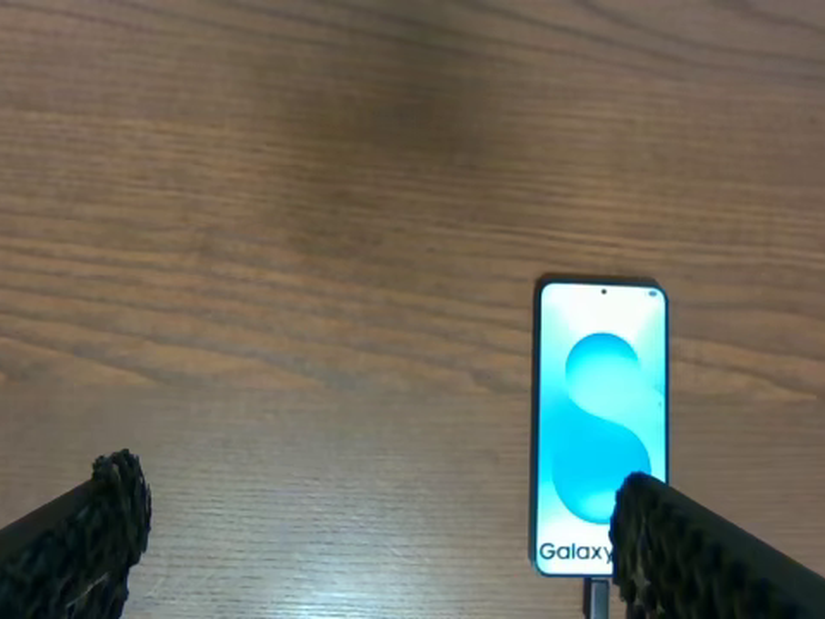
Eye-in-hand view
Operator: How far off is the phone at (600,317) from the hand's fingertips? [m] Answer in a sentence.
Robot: The distance separating the phone at (600,317) from the fingertips is 0.245 metres.
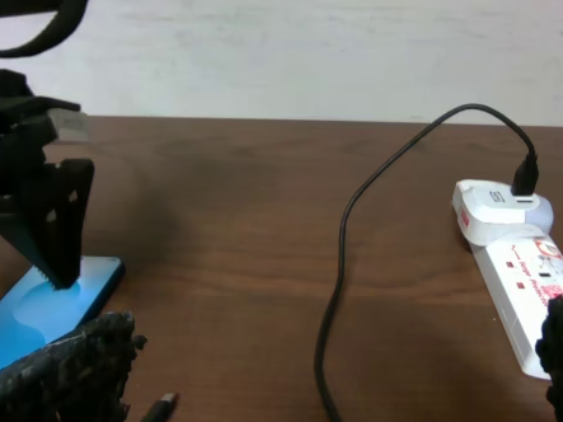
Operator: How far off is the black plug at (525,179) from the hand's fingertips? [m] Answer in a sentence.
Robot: The distance separating the black plug at (525,179) from the fingertips is 0.283 metres.
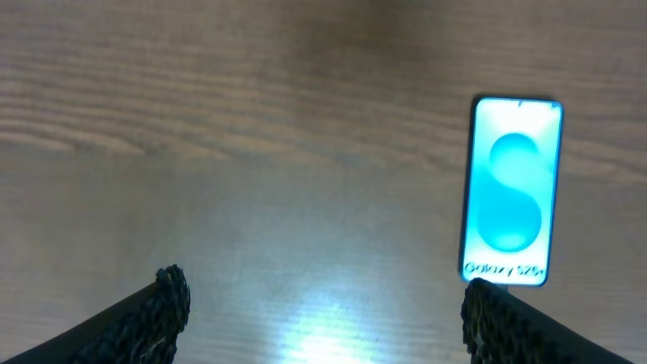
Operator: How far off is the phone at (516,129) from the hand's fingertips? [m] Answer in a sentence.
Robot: The distance separating the phone at (516,129) from the fingertips is 0.251 metres.
